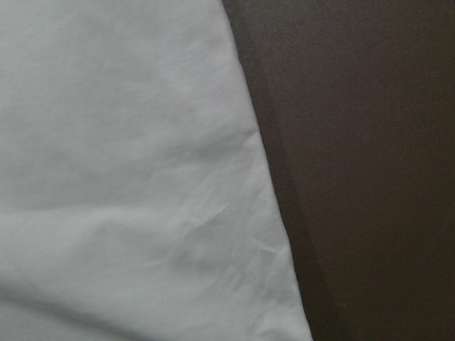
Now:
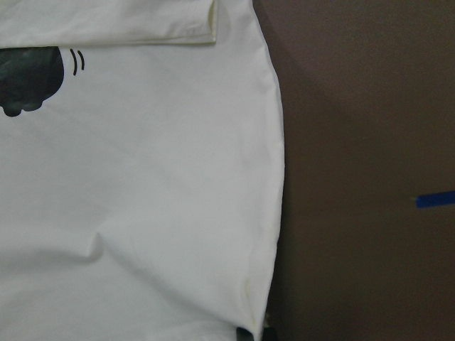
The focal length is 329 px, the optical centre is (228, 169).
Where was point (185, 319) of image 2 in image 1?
out of view
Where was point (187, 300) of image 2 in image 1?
out of view
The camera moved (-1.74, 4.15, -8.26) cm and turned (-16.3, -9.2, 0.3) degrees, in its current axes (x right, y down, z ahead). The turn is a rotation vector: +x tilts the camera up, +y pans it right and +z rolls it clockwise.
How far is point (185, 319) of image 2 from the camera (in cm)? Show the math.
Match in image 1: out of view, so can't triangulate
Estimated depth ≈ 24.4 cm
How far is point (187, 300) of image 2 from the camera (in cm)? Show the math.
Match in image 1: out of view, so can't triangulate
Estimated depth ≈ 24.0 cm
